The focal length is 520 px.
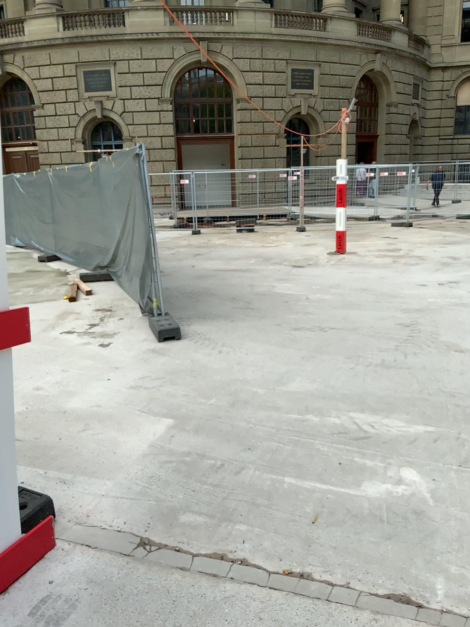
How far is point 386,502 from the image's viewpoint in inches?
106

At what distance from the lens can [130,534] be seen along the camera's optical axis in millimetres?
2459

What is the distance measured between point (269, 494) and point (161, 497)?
57 centimetres

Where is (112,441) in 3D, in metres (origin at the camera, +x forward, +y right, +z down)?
(3.38, -0.80, 0.84)

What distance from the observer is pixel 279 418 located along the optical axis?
3.64 metres

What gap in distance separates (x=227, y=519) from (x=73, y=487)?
0.91 metres

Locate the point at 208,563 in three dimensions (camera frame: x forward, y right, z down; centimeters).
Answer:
(225, -12, 108)

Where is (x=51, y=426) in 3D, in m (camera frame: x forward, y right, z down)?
(3.59, -1.27, 0.79)

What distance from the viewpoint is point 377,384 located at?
13.8 feet

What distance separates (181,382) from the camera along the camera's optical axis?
4.33 meters

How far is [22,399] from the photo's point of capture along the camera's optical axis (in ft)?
13.2

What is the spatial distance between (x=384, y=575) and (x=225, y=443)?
1357 mm

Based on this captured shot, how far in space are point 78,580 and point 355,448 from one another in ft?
5.82

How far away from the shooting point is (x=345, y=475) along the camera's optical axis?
293 centimetres

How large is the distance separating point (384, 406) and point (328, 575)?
1812 mm

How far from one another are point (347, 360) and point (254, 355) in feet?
2.83

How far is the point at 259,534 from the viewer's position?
8.05 feet

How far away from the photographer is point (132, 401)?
397 centimetres
